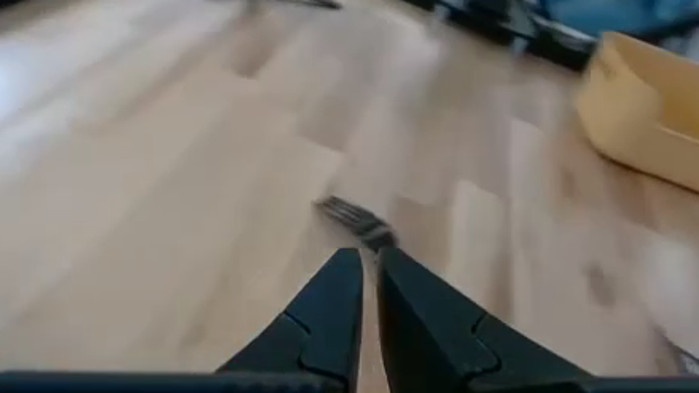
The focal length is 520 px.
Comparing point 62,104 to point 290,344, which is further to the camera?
point 62,104

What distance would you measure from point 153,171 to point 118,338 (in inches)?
4.38

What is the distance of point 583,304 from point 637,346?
0.121ft

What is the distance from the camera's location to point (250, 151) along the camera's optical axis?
1.114ft

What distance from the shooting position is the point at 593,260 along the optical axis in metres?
0.372

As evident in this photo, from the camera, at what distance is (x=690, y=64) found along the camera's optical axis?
21.96 inches

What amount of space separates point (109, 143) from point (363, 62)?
0.878 ft

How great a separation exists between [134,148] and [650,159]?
44.7 centimetres

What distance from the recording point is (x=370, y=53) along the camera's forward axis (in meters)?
0.514

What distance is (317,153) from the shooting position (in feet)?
1.188

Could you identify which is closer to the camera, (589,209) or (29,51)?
(29,51)

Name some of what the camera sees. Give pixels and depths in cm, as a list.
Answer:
- black fork (359, 221): 31.4 cm

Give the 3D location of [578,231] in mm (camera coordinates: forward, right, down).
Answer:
(395, 171, 26)

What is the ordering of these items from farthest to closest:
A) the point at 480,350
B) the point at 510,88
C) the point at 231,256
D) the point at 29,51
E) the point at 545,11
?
the point at 545,11, the point at 510,88, the point at 29,51, the point at 231,256, the point at 480,350

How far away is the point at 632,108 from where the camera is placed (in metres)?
0.464

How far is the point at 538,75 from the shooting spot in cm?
61.8

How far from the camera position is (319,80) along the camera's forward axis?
443 millimetres

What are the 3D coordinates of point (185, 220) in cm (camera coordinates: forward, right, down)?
(27.7, -8.9, 1.3)
